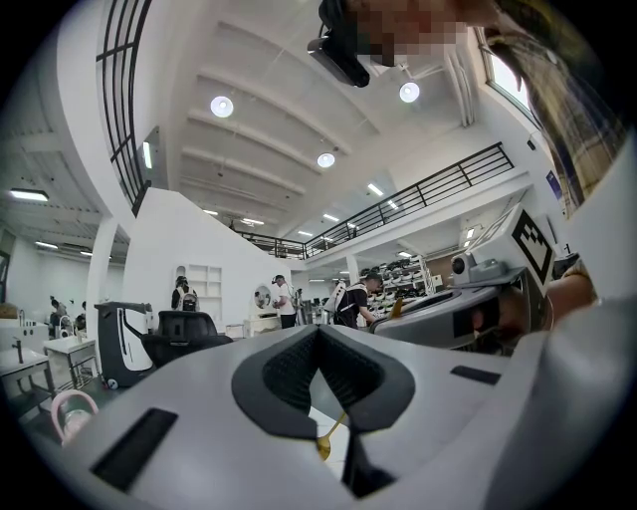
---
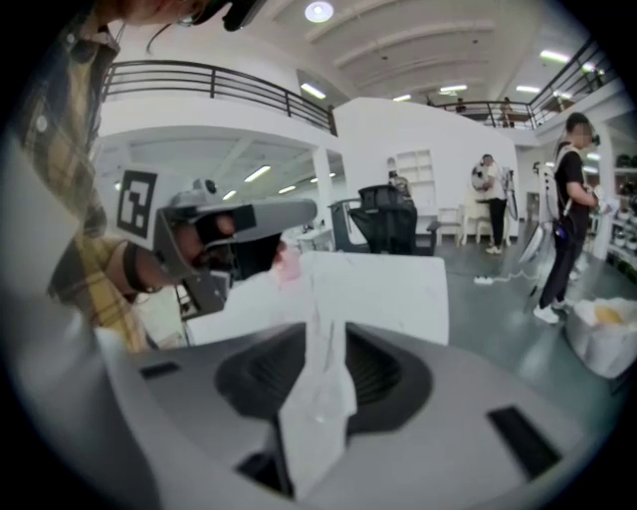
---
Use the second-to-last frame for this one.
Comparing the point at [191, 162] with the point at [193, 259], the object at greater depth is the point at [191, 162].
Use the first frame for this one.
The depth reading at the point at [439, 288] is 5.7 m.
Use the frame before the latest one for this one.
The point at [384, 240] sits 3.9 m from the camera.
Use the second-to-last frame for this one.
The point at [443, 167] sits 2.9 m from the camera.
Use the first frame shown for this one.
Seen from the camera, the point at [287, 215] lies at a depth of 7.3 m.
